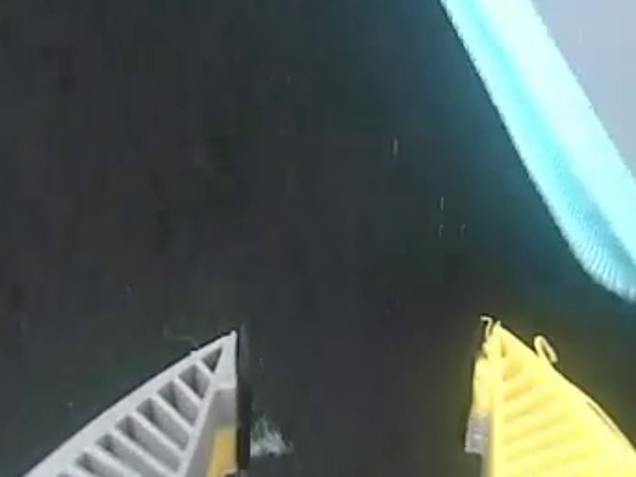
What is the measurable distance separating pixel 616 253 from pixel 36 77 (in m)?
0.150

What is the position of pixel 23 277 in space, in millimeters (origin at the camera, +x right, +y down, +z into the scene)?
(-72, 10, 208)

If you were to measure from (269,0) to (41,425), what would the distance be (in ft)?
0.392

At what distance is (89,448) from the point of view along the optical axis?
4.07 inches

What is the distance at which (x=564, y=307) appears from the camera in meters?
0.207

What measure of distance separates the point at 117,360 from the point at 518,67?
0.119 metres

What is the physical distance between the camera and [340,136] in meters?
0.213

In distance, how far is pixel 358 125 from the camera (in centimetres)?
21.3

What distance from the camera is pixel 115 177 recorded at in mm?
211

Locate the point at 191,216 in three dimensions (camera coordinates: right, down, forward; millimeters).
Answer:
(-31, -6, 210)

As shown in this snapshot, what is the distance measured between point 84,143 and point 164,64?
0.028m

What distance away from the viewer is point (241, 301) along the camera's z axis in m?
0.207

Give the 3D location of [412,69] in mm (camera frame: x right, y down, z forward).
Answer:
(24, -43, 216)

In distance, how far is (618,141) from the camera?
212 mm

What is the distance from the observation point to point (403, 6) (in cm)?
21.8

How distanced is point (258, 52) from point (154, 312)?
0.232 ft

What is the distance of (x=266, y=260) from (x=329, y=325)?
22 millimetres

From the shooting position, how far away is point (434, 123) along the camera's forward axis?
213mm
